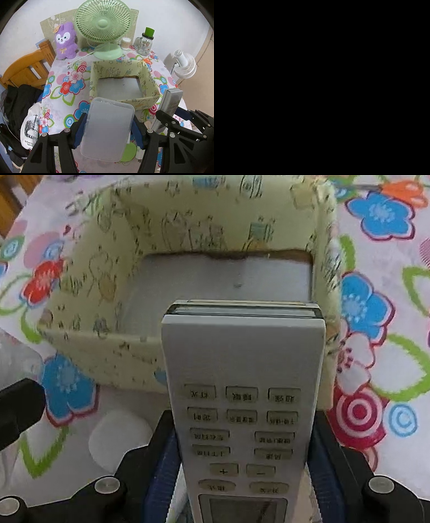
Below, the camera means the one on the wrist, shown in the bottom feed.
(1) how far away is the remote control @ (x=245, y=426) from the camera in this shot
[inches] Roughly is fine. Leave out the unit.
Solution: 4
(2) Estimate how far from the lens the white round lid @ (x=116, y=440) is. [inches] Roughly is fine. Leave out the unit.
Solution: 10
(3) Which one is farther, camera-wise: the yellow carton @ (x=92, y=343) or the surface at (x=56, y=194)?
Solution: surface at (x=56, y=194)
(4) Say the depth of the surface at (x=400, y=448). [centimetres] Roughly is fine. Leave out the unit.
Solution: 23
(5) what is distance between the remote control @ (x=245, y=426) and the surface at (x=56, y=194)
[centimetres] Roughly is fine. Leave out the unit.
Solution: 53
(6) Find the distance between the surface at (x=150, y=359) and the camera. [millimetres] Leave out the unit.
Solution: 205
